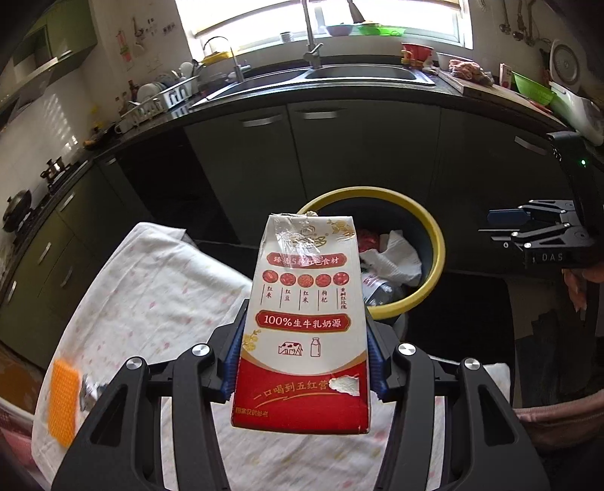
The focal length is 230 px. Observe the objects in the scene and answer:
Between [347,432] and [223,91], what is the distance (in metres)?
1.030

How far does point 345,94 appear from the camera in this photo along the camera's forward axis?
46.9 centimetres

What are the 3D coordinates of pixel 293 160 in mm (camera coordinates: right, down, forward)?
(-21, -273, 681)

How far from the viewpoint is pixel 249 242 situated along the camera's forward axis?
1137mm

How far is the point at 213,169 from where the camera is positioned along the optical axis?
0.797 meters

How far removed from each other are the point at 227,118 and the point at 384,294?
64.5 centimetres

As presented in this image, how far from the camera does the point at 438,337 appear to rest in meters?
0.741

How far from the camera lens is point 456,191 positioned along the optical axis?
0.575 meters

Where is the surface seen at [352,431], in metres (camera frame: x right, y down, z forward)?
(0.019, 0.065, 0.063)

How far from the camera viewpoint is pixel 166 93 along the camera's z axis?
0.796 meters

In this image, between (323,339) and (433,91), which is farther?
(433,91)

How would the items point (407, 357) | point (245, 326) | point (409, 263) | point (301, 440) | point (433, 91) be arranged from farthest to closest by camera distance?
point (433, 91), point (409, 263), point (301, 440), point (245, 326), point (407, 357)

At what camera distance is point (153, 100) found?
82.1 cm

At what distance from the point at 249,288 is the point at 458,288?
97.0 centimetres

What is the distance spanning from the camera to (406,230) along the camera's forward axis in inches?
14.65

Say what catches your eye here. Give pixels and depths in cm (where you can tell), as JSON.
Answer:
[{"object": "bin", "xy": [434, 242], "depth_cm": 29.7}, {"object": "orange sponge", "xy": [64, 400]}]

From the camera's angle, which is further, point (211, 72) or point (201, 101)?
point (211, 72)

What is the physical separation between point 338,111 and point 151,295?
567 millimetres
